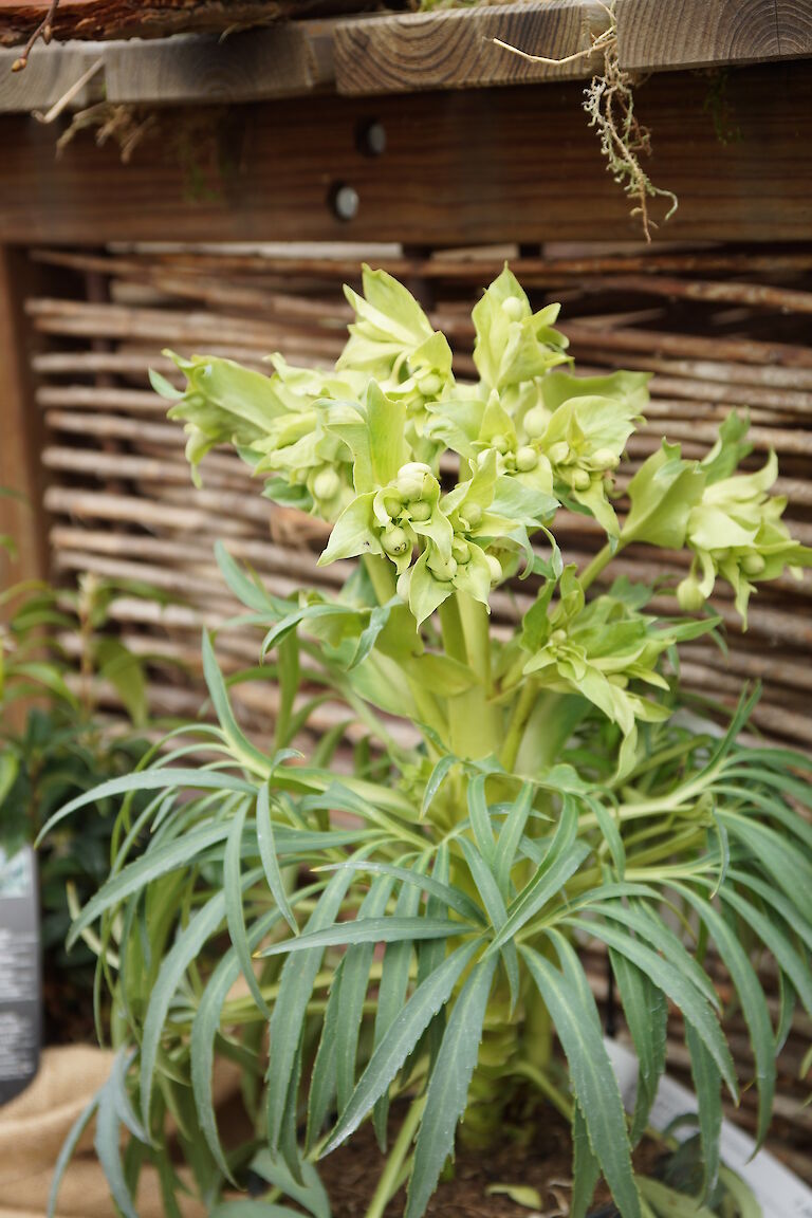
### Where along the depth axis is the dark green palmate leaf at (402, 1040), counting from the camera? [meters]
around 0.852 meters

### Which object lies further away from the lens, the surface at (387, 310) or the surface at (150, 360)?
the surface at (150, 360)

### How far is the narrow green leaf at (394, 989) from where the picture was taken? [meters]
around 0.884 meters

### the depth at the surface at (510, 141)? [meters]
around 1.067 meters

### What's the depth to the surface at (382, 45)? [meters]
around 0.989 meters

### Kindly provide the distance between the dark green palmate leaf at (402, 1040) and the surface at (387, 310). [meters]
around 0.342 meters

